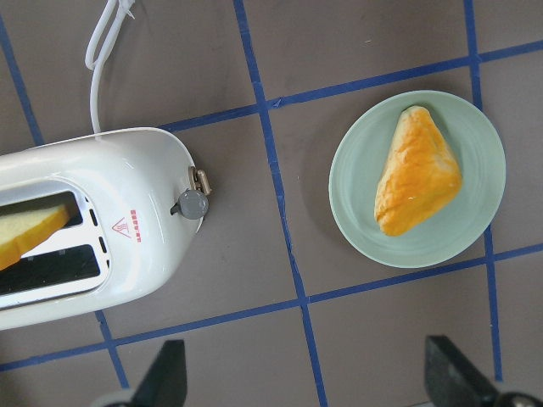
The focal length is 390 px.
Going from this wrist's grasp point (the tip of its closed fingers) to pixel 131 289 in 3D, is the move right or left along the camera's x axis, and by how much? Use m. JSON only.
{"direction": "left", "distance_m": 0.122}

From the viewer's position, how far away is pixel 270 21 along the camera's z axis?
41.0cm

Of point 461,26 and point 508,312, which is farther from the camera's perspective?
point 508,312

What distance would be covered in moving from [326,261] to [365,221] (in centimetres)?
6.8

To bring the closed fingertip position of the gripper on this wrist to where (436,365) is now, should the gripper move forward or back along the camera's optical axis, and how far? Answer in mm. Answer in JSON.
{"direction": "back", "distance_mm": 24}

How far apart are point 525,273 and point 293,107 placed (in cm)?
36.4

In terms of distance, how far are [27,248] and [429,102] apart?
1.293ft

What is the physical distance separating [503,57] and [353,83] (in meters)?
0.169

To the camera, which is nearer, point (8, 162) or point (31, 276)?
point (8, 162)

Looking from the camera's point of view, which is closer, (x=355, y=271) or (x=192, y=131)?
(x=192, y=131)

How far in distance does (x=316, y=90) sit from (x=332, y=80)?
0.021 metres

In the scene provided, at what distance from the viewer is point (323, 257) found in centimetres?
47.7

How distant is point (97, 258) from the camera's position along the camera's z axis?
29.8 cm

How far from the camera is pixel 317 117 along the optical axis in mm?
436

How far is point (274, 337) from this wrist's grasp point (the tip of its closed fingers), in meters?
0.359

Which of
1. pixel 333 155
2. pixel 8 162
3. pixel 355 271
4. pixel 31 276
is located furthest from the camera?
pixel 355 271

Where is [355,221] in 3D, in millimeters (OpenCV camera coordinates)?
(92, 24, 460)

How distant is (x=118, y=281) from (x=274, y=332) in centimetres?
25.5

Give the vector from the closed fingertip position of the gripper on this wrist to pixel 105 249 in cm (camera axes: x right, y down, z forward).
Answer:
(-14.0, -2.3, 13.7)

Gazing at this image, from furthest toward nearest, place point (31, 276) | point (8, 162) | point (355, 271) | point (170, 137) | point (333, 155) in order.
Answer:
point (355, 271) → point (333, 155) → point (170, 137) → point (31, 276) → point (8, 162)

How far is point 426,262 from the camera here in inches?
18.42

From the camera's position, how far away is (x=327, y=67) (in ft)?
1.391

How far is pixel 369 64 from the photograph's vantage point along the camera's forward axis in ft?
1.396

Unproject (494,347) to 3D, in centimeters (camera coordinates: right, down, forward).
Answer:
(29.1, 19.6, 52.2)

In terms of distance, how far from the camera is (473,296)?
0.502m

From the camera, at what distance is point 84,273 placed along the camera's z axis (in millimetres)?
308

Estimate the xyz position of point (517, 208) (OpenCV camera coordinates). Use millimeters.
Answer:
(292, 9, 475)
